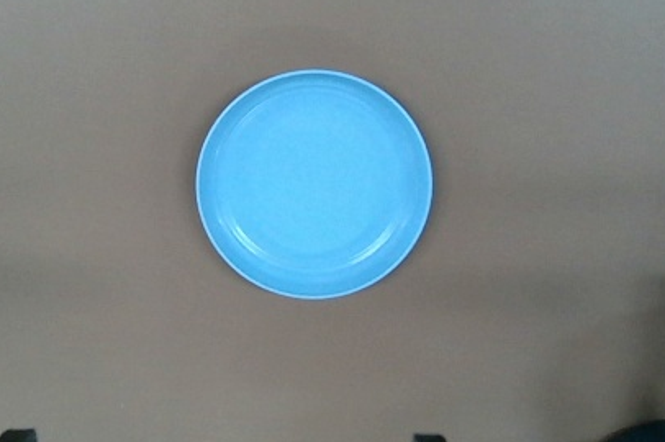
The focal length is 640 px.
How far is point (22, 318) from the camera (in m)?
0.614
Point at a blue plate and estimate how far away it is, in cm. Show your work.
Pixel: (313, 174)
Edge pixels: (197, 184), (431, 184)
Apparent size = 431 - 197 = 234 px
Physical size ≈ 19.9 cm
Depth = focal length × physical size / apparent size = 640 × 19.9 / 234 = 54.4 cm
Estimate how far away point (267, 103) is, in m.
0.531
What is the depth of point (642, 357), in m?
0.591
